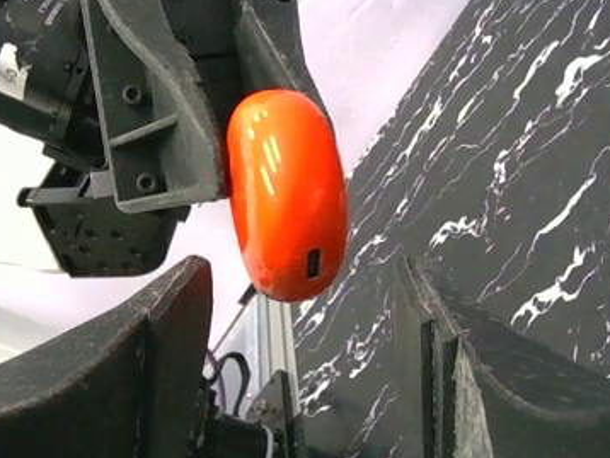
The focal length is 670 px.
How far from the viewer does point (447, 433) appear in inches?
3.28

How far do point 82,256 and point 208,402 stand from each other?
24.5 cm

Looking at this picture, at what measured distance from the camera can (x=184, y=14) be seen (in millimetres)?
231

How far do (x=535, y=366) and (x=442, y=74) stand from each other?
60.1 cm

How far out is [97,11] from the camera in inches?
8.77

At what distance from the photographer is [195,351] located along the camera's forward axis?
128mm

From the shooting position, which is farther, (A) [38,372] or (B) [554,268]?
(B) [554,268]

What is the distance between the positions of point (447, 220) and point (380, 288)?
0.285 feet

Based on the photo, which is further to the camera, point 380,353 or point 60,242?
point 380,353

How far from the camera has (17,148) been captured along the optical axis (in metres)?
0.377

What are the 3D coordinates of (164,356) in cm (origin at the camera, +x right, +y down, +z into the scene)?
(-2.1, 1.9, 10.3)

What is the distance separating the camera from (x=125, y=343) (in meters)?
0.093

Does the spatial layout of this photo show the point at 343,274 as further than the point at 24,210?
Yes

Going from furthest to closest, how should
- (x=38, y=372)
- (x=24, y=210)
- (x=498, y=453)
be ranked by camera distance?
1. (x=24, y=210)
2. (x=38, y=372)
3. (x=498, y=453)

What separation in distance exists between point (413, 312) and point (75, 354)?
0.051 m

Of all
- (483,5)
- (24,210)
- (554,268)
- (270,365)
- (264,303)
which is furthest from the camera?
(264,303)

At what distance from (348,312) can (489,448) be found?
53.7 cm

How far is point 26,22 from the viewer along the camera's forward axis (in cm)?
28.6

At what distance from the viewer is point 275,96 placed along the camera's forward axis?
150mm

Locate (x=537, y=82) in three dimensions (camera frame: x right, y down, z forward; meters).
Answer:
(0.174, -0.109, 0.487)

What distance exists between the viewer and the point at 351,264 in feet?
2.095

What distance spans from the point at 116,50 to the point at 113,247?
15.3 cm

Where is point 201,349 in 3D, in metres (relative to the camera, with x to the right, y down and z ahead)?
(-0.020, 0.024, 0.135)
